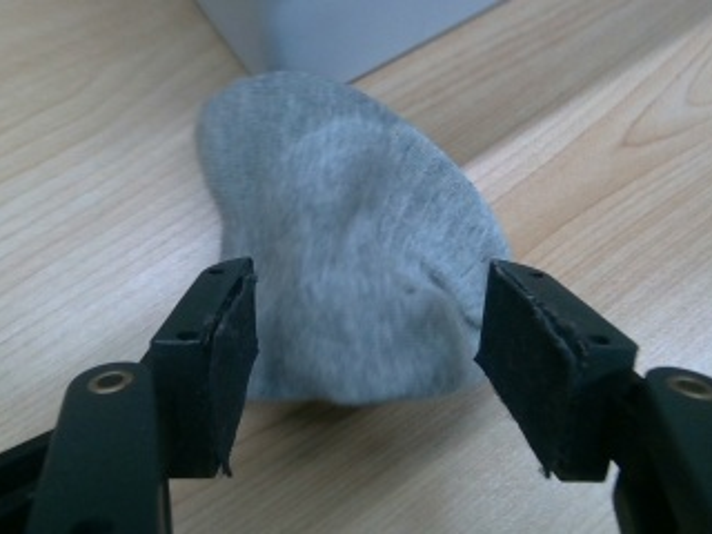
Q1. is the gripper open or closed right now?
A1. it's open

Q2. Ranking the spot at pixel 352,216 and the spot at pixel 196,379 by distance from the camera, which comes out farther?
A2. The spot at pixel 352,216.

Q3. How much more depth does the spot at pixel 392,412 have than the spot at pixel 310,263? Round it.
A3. 5 cm.

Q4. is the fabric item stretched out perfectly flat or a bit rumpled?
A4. it's a bit rumpled, with soft folds in it.

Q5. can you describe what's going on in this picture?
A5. a soft grey piece of fabric, maybe a sock, is between the two black fingers of a gripper. below it is a surface with a light wood grain. part of a plain pale grey or whitish object shows at the top edge.

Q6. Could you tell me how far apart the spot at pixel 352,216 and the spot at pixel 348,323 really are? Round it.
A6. 4 cm.

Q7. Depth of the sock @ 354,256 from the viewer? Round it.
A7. 14 cm.

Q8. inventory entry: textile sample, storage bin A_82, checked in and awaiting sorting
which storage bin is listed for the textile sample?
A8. the textile sample is listed in storage bin A_82.

